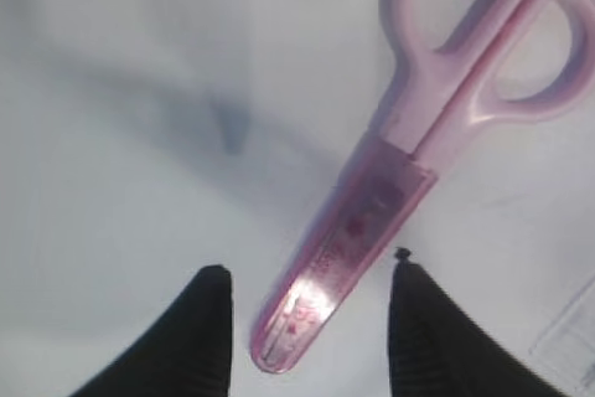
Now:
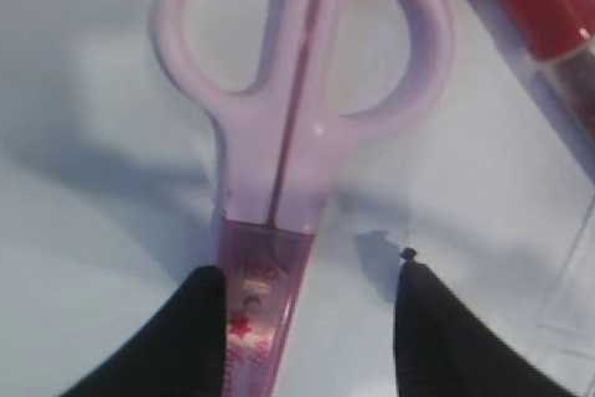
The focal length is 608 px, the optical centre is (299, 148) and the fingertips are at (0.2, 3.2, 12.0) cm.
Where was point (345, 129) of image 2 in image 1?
[497, 108]
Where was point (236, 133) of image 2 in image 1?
[418, 79]
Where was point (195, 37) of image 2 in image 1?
out of view
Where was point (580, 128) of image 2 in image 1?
out of view
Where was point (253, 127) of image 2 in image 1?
[434, 80]
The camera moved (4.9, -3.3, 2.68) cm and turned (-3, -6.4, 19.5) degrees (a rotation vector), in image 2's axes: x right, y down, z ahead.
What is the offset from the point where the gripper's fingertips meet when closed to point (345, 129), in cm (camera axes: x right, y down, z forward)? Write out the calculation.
In image 1: (497, 108)
Lens distortion: small
Corrected for the turn = (497, 108) rotated by (3, 6.4, -19.5) degrees = (544, -5)
Disparity in x = 544 - 345 = 199 px
Pixels from centre = 544 - 299 = 245 px
Depth = (focal length * move right - pixels from centre * move ahead) / disparity = (608 * 4.9 - 245 * 2.68) / 199 = (2979.2 - 656.6) / 199 = 2322.6 / 199 = 11.7 cm
Right of the camera = (x - centre x) * depth / focal length = (345 - 299) * 11.7 / 608 = 0.9 cm
Down from the camera = (y - centre y) * depth / focal length = (129 - 148) * 11.7 / 608 = -0.4 cm
Offset = (right, down, depth) - fingertips = (0.9, -0.4, 11.7) - (0.2, 3.2, 12.0) = (0.7, -3.6, -0.3) cm
Would closing now pinch that exact spot? no
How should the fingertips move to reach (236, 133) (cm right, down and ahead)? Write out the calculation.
In image 1: (418, 79)
Lens distortion: small
Corrected for the turn = (418, 79) rotated by (3, 6.4, -19.5) degrees = (454, -4)
Disparity in x = 454 - 236 = 218 px
Pixels from centre = 454 - 299 = 155 px
Depth = (focal length * move right - pixels from centre * move ahead) / disparity = (608 * 4.9 - 155 * 2.68) / 218 = (2979.2 - 415.4) / 218 = 2563.8 / 218 = 11.8 cm
Right of the camera = (x - centre x) * depth / focal length = (236 - 299) * 11.8 / 608 = -1.2 cm
Down from the camera = (y - centre y) * depth / focal length = (133 - 148) * 11.8 / 608 = -0.3 cm
Offset = (right, down, depth) - fingertips = (-1.2, -0.3, 11.8) - (0.2, 3.2, 12.0) = (-1.4, -3.5, -0.2) cm
Would closing now pinch that exact spot? no
